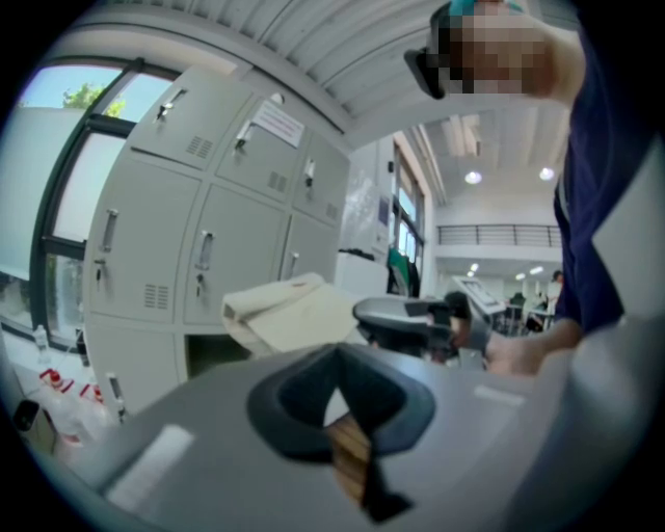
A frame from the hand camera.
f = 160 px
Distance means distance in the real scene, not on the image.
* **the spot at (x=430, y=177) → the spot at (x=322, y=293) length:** 6.22 m
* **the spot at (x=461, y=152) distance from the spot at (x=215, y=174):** 6.10 m
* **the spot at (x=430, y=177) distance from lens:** 4.42 m
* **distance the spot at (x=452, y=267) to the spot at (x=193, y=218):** 7.17 m
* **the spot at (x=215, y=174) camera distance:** 0.36 m
